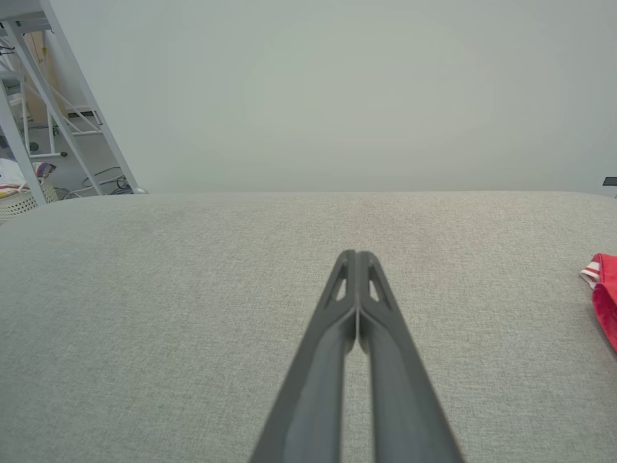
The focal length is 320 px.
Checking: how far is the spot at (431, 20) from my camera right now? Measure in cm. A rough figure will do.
50
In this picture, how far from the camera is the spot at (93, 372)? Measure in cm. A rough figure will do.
30
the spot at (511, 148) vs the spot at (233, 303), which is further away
spot at (511, 148)
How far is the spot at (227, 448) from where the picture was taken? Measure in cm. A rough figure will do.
23
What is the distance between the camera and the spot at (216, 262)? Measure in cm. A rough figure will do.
39
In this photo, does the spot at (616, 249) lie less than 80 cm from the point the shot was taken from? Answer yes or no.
Yes.
